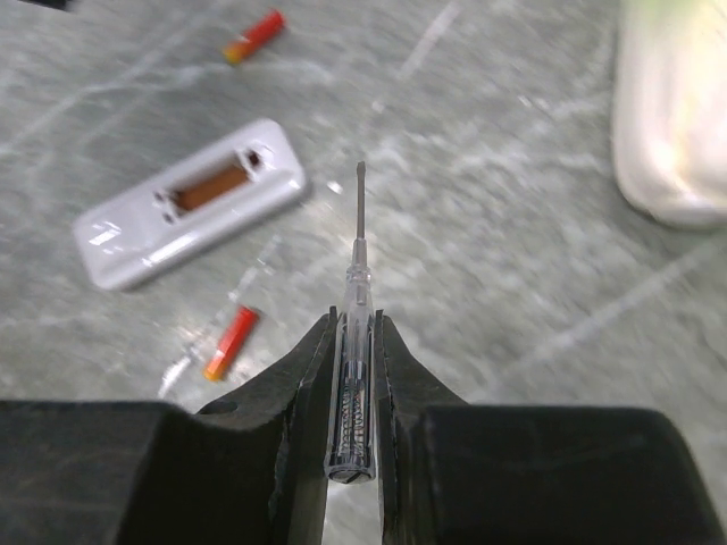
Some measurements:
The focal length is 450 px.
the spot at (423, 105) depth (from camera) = 263 mm
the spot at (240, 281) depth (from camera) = 254 mm
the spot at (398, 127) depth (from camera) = 262 mm
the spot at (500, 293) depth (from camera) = 242 mm
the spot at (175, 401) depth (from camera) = 245 mm
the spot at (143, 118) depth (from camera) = 276 mm
